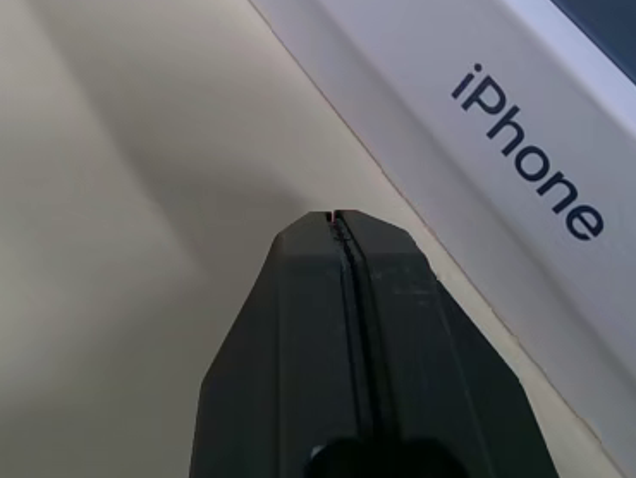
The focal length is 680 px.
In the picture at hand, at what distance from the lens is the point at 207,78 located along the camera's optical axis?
122mm

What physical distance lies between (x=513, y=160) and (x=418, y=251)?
2.7 centimetres

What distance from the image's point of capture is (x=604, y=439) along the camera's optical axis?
0.368 feet

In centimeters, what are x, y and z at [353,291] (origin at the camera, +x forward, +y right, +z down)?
(7.3, 0.4, 0.5)

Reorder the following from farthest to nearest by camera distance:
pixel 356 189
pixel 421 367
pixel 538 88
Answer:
pixel 356 189, pixel 538 88, pixel 421 367

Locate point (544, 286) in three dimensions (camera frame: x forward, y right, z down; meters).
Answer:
(0.106, 0.034, 0.007)

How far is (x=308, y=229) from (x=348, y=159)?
0.135 ft

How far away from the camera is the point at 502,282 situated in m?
0.113

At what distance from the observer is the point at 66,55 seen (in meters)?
0.114

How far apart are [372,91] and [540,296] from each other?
43 mm

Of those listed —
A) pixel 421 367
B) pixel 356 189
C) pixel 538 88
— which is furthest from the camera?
pixel 356 189

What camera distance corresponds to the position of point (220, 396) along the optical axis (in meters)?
0.067

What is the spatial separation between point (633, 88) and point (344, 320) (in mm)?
50

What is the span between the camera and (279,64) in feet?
0.420

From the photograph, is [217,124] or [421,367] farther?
[217,124]

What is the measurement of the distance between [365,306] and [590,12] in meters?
0.055

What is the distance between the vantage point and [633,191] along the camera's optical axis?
8.8 cm

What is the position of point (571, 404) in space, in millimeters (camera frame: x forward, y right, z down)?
(115, 41, 27)

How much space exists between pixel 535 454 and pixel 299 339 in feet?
0.076

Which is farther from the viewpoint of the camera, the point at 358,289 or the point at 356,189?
the point at 356,189

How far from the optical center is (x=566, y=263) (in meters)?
0.099

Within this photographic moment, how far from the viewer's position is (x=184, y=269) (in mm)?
105
